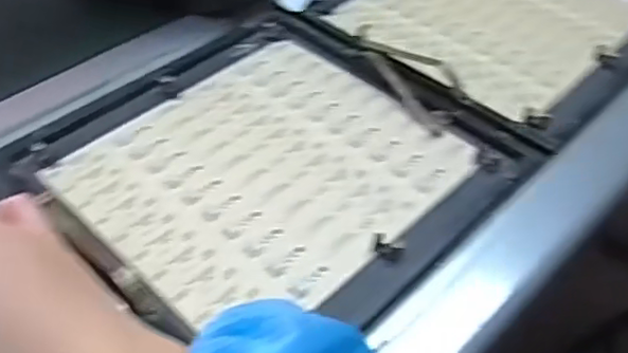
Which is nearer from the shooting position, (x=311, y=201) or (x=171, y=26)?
(x=311, y=201)

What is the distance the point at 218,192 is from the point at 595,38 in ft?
1.247

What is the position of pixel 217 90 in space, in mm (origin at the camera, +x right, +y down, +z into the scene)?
(-81, -72, 549)

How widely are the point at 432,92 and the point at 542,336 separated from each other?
0.673 metres

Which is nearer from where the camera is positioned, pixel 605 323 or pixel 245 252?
pixel 245 252

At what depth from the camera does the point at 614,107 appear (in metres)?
0.576

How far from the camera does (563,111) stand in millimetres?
570

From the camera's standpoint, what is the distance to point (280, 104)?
0.546 metres

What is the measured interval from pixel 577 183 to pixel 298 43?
0.819ft

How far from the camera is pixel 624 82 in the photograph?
1.976 ft

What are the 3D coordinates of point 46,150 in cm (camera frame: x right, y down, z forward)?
(-19.8, -1.9, 47.3)

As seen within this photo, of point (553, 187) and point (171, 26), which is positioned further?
point (171, 26)

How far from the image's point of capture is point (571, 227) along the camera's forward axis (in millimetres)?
463

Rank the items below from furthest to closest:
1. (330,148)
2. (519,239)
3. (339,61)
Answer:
(339,61) → (330,148) → (519,239)

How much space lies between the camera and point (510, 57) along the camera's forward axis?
2.047 ft

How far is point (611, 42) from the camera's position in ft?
2.077

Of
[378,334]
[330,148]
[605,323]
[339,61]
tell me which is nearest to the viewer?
[378,334]

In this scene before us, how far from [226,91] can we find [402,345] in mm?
258

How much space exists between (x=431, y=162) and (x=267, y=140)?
0.402ft

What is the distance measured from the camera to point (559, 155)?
1.725ft

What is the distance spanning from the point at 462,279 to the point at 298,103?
0.195 m

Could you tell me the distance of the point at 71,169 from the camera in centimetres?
46.9

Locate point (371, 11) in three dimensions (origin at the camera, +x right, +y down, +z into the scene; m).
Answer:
(0.053, -0.160, 0.650)
